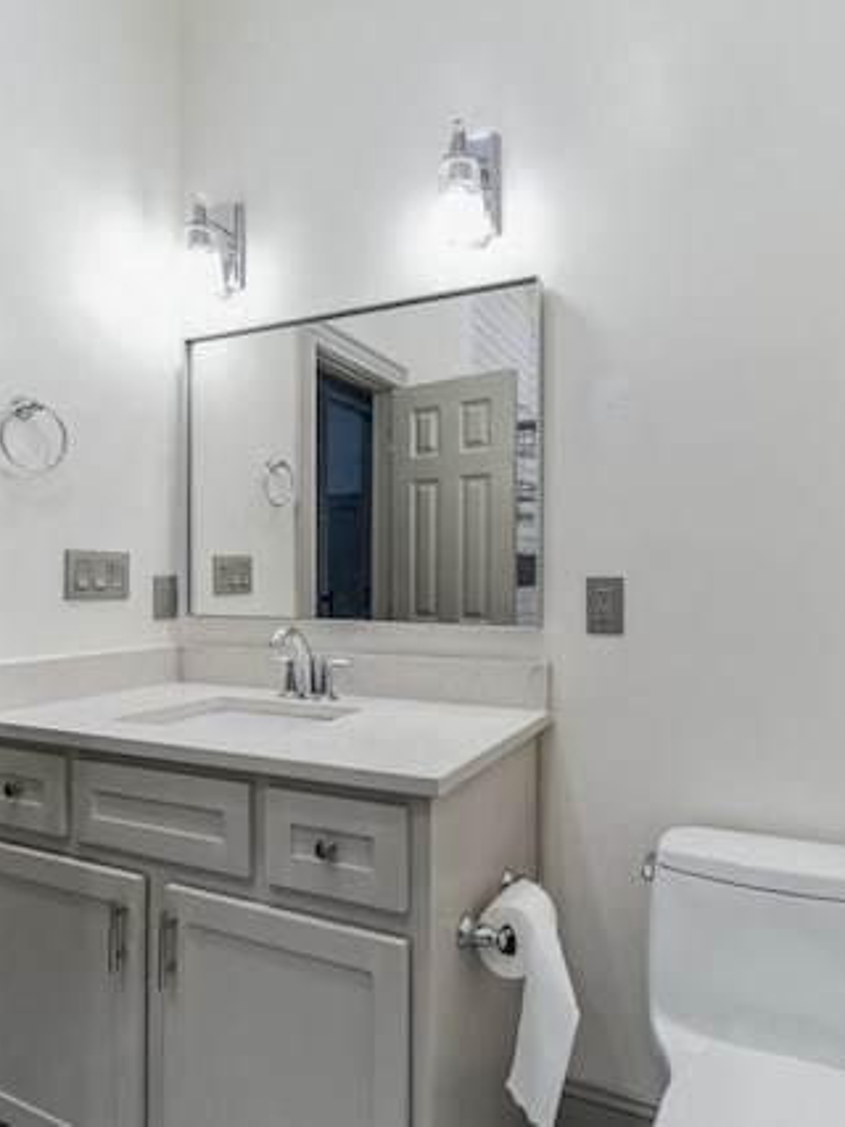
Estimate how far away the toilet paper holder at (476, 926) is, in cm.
119.6
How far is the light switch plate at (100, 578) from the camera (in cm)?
175.5
